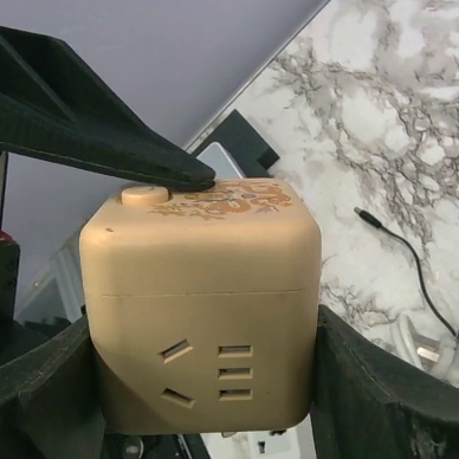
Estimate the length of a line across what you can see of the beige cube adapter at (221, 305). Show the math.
Real size ≈ 5.3 cm
Opposite edges: (88, 311), (317, 302)
Size in the image = √((317 - 88)² + (311 - 302)²) = 229 px
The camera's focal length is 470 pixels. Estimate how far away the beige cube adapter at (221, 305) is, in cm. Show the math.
Depth = focal length × real size / size in the image = 470 × 5.3 / 229 = 10.9 cm
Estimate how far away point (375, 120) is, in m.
0.50
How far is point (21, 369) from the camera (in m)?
0.09
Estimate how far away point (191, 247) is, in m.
0.10
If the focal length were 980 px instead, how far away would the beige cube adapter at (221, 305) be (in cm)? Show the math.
Depth = focal length × real size / size in the image = 980 × 5.3 / 229 = 22.7 cm
